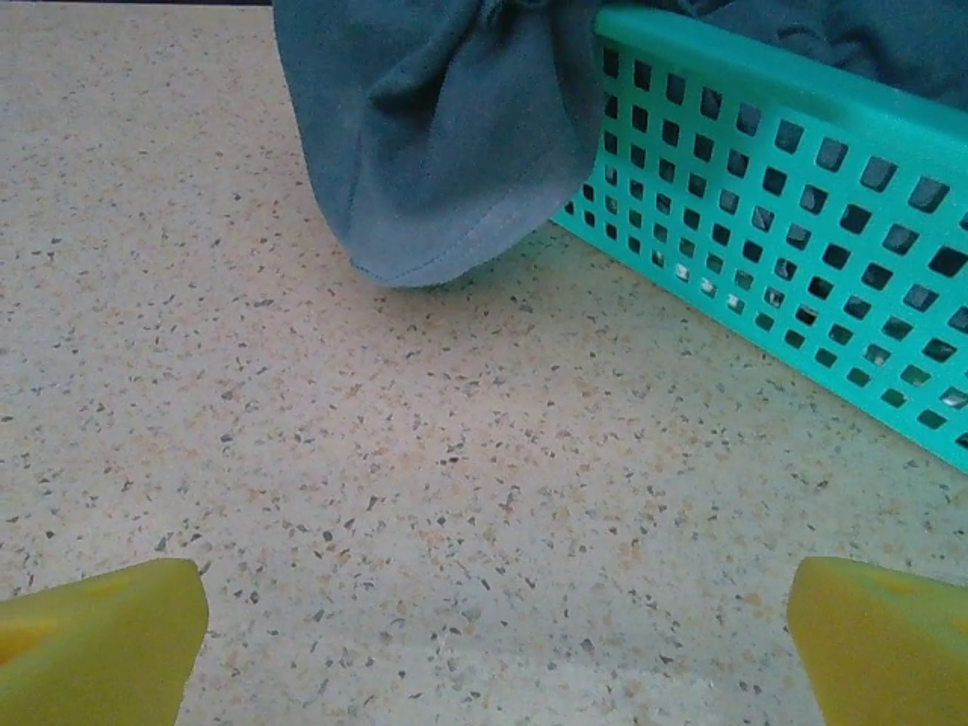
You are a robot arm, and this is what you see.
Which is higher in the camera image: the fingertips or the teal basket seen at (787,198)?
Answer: the teal basket seen at (787,198)
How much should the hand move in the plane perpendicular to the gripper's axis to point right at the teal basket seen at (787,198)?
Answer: right by 7.3 centimetres, up by 4.5 centimetres
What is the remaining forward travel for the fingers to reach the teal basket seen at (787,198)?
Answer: 8.2 centimetres
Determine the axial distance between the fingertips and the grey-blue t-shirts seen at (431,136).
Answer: 9.1 centimetres
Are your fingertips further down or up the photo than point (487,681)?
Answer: up
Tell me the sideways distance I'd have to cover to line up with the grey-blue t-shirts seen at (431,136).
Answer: left by 1.5 centimetres
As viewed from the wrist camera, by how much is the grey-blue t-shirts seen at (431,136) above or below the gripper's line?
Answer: up by 5.9 centimetres
